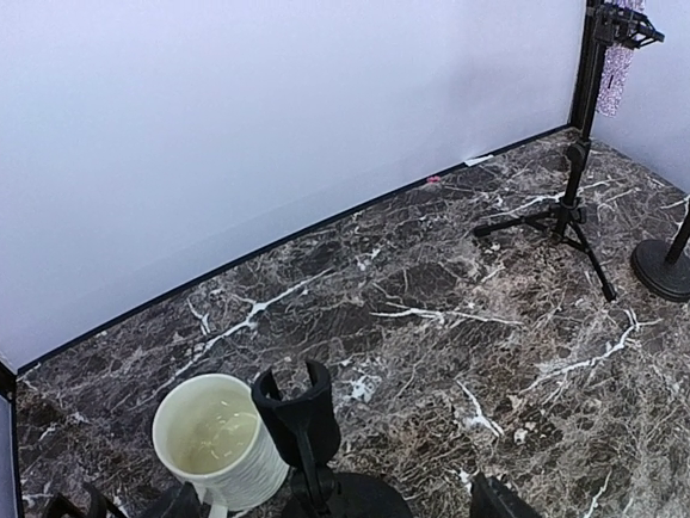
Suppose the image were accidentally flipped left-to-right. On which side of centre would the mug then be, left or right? Right.
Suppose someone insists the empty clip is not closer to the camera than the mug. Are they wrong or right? Wrong.
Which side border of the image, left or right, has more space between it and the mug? Right.
